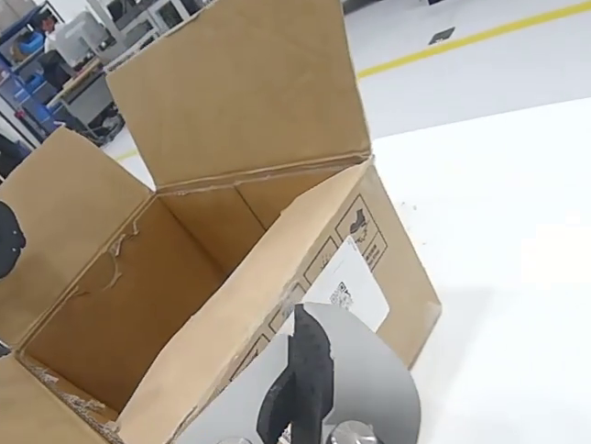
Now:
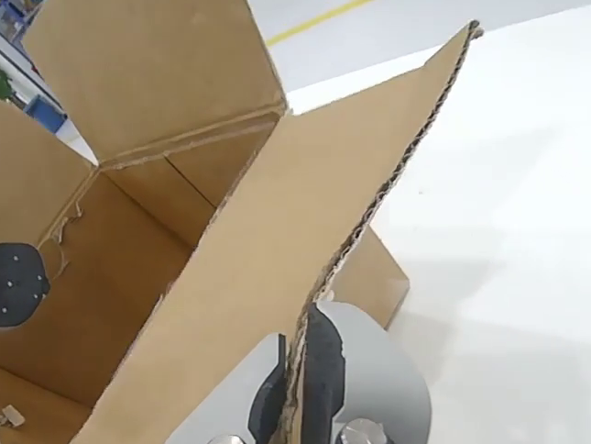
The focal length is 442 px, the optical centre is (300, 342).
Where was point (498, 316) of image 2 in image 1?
[505, 338]
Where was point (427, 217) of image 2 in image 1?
[437, 261]
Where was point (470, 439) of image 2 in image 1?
[490, 433]
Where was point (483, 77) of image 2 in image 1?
[476, 153]
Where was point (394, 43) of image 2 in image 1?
[371, 118]
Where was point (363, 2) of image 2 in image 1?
hidden
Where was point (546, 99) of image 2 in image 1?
[530, 173]
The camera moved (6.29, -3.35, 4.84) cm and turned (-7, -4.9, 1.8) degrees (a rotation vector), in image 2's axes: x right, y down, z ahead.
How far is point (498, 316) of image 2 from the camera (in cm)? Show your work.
Same point in image 1: (505, 338)
Lens distortion: small
Without the rotation = (505, 338) rotated by (7, 4.9, -1.8) degrees = (554, 275)
Parallax in x = 554 - 498 = 56 px
Pixels from centre = 554 - 300 = 254 px
Depth = (focal length · move right - pixels from centre · move ahead) / parallax = (442 · 6.29 - 254 · 4.84) / 56 = (2780.18 - 1229.36) / 56 = 1550.82 / 56 = 27.7 cm
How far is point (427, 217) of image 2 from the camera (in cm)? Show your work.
Same point in image 1: (437, 261)
Lens distortion: small
Without the rotation = (437, 261) rotated by (7, 4.9, -1.8) degrees = (481, 195)
Parallax in x = 481 - 427 = 54 px
Pixels from centre = 481 - 300 = 181 px
Depth = (focal length · move right - pixels from centre · move ahead) / parallax = (442 · 6.29 - 181 · 4.84) / 54 = (2780.18 - 876.04) / 54 = 1904.14 / 54 = 35.3 cm
